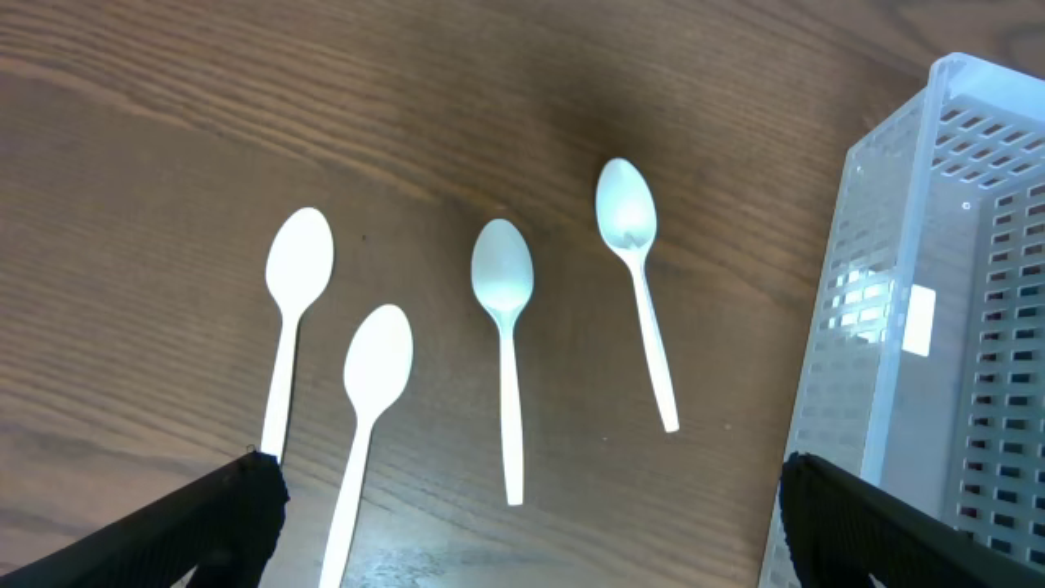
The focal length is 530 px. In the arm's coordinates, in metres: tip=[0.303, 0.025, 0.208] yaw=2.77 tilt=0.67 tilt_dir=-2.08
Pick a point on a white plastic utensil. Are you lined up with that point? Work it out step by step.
White plastic utensil: at (626, 211)
Spot straight below the gripper: (484, 428)
Offset right in the image ≈ 0.084 m
Offset up in the image ≈ 0.131 m
Image right, in the arm's axes = (cos(yaw), sin(yaw)) = (cos(2.77), sin(2.77)) = (-0.932, 0.363)
Image up, in the arm's axes = (-sin(yaw), cos(yaw)) = (-0.363, -0.932)
Move = offset right * image right + offset up * image up = 0.084 * (-0.932, 0.363) + 0.131 * (-0.363, -0.932) = (-0.126, -0.092) m
Goal = tip + move = (0.303, 0.025) + (-0.126, -0.092) = (0.177, -0.067) m
Length of the move = sqrt((-0.126)^2 + (-0.092)^2) = 0.156 m
Lined up (within 0.02 m)? 0.156 >= 0.02, so no
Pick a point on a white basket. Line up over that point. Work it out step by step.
White basket: at (920, 400)
Spot straight below the gripper: (484, 428)
Offset right in the image ≈ 0.275 m
Offset up in the image ≈ 0.017 m
Image right, in the arm's axes = (cos(yaw), sin(yaw)) = (cos(2.77), sin(2.77)) = (-0.932, 0.363)
Image up, in the arm's axes = (-sin(yaw), cos(yaw)) = (-0.363, -0.932)
Move = offset right * image right + offset up * image up = 0.275 * (-0.932, 0.363) + 0.017 * (-0.363, -0.932) = (-0.262, 0.084) m
Goal = tip + move = (0.303, 0.025) + (-0.262, 0.084) = (0.041, 0.109) m
Length of the move = sqrt((-0.262)^2 + 0.084^2) = 0.275 m
Already lined up (within 0.02 m)? 0.275 >= 0.02, so no
